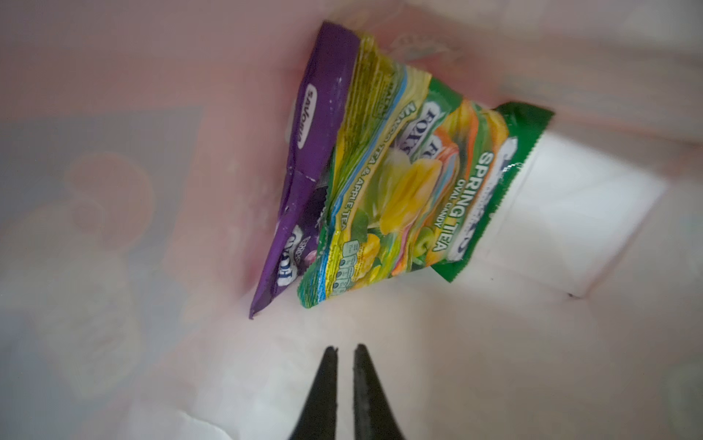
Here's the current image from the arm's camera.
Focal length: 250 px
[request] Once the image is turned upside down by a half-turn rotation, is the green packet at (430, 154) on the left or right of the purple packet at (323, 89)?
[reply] left
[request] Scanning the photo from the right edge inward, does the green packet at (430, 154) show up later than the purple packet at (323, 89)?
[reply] no
